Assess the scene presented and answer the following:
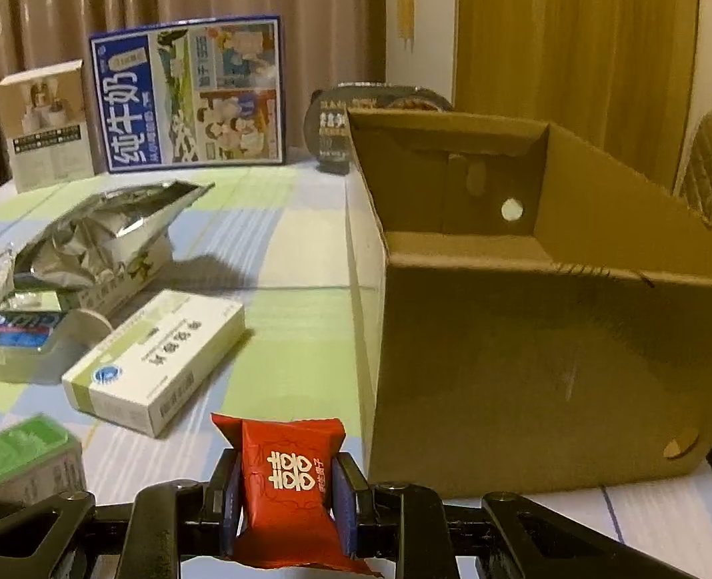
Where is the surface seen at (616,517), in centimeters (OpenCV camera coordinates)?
(14.2, 11.3, 21.7)

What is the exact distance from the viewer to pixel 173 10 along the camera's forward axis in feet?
4.28

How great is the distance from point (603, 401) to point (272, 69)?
23.21 inches

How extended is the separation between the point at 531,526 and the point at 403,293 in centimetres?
10.3

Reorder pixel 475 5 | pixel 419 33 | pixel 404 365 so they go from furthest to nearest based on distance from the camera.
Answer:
pixel 419 33 > pixel 475 5 > pixel 404 365

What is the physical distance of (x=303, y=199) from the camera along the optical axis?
0.58m

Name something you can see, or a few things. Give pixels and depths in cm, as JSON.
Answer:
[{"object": "cardboard box", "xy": [553, 323], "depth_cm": 17.9}, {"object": "beige box", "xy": [47, 125], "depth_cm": 60.4}, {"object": "blue milk carton", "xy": [191, 96], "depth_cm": 63.4}, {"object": "red sweet packet", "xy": [289, 482], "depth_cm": 11.4}]

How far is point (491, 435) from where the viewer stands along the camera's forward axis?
206 mm

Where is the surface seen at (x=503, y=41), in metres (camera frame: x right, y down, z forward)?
(0.249, -0.402, 0.715)

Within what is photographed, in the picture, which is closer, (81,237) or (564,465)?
(564,465)

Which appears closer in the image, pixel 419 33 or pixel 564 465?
pixel 564 465

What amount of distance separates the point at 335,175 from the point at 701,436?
0.55 meters

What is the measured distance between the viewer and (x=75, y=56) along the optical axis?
4.393 ft

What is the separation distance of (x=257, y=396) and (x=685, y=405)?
0.798 feet

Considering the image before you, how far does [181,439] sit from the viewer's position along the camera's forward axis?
25.5cm

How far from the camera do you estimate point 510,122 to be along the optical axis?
1.479 feet

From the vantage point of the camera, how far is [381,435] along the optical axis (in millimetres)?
204

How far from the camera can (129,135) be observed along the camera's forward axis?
0.65 meters
